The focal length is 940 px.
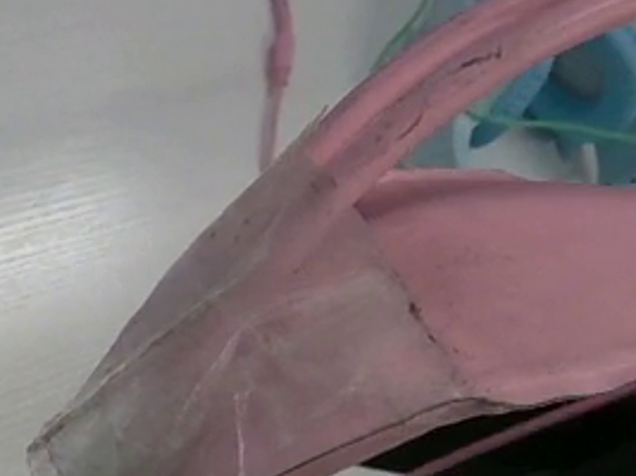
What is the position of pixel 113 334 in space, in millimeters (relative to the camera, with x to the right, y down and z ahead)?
(-105, 49, 469)

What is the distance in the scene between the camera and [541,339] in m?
0.11

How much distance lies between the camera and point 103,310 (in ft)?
1.54

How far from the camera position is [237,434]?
0.10 metres

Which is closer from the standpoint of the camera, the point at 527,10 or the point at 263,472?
the point at 263,472

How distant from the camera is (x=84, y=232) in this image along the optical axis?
0.48 m

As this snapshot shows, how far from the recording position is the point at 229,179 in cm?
54.1

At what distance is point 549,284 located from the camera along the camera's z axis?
115 mm

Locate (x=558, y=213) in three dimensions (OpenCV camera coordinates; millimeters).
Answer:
(30, -3, 125)

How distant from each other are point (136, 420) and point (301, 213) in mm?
32

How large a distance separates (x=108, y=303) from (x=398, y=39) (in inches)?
11.43

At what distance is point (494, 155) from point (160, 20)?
0.25m

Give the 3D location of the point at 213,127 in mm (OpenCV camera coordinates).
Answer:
(-61, -63, 547)

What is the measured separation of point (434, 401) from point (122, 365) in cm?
3.9

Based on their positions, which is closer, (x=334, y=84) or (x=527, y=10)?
(x=527, y=10)

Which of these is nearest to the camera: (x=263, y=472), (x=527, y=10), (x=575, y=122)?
(x=263, y=472)

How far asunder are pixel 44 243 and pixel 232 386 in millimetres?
382

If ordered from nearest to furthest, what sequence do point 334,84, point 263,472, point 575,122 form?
point 263,472 → point 334,84 → point 575,122

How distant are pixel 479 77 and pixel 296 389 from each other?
47 mm

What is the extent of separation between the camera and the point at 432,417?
10.2cm

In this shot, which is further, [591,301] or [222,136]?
[222,136]

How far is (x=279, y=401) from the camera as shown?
0.10m

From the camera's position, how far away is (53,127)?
0.49 meters
